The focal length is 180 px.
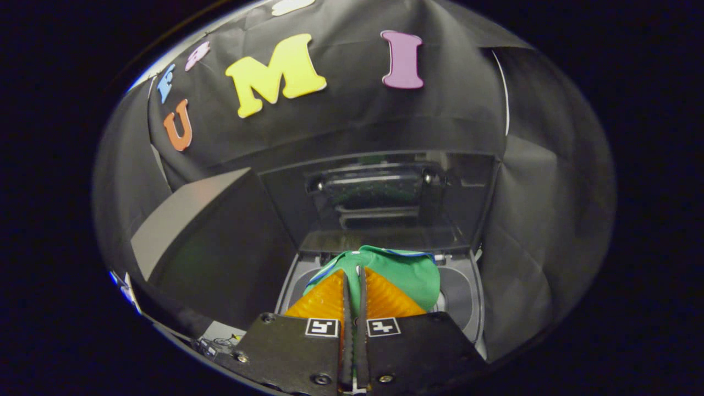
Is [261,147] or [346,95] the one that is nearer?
[346,95]

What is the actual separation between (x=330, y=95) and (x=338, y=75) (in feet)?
0.276

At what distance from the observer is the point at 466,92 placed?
0.370 m

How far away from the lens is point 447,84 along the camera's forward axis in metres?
0.371

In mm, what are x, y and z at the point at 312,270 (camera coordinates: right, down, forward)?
(-94, 169, 335)

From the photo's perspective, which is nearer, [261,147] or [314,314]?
[314,314]

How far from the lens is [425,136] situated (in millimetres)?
490

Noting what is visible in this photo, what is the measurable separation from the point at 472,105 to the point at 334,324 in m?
0.655

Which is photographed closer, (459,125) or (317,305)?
(317,305)

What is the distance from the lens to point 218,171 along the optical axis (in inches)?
26.80

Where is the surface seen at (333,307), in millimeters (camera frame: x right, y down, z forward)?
(-14, 71, 84)

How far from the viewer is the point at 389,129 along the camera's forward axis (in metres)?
0.492

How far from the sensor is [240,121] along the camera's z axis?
0.494m

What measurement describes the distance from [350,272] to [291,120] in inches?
21.74

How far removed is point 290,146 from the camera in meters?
0.551

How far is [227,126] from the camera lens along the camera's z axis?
508 millimetres

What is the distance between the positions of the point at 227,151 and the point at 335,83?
1.836 feet
